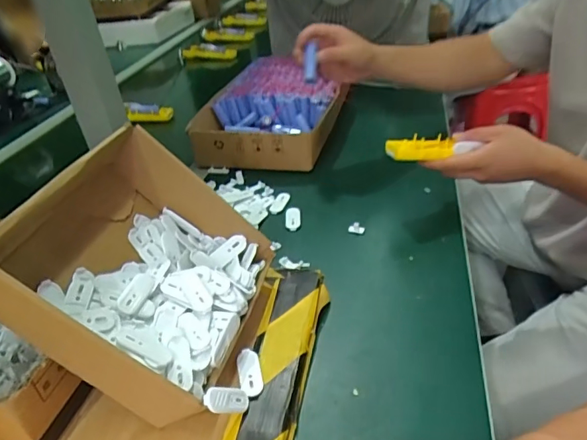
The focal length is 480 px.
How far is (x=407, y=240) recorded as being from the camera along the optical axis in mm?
597

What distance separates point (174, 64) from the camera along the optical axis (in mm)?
1625

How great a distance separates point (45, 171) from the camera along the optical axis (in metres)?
1.180

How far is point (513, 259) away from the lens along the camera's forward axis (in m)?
0.880

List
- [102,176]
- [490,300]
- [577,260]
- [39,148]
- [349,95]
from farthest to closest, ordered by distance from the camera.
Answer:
[39,148], [490,300], [349,95], [577,260], [102,176]

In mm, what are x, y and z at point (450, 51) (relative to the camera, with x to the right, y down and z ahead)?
(262, -282, 795)

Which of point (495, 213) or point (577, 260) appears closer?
point (577, 260)

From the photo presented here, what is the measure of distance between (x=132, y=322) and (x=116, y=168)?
0.172 meters

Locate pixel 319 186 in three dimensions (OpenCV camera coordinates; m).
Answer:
(0.039, -0.050, 0.714)

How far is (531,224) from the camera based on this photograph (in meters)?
0.821

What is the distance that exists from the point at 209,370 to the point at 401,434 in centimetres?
16.8

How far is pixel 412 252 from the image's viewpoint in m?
0.577

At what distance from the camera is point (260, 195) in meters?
0.701

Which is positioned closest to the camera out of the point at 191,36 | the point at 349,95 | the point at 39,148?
the point at 349,95

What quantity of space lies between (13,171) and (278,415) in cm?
97.5

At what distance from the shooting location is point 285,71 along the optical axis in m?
0.957

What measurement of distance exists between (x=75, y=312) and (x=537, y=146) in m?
0.540

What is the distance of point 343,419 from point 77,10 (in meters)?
0.454

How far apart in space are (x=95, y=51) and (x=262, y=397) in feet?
1.251

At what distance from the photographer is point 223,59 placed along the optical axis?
4.464 feet

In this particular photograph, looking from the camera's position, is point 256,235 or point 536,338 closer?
point 256,235

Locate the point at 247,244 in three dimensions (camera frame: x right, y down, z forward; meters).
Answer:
(-0.049, 0.026, 0.505)
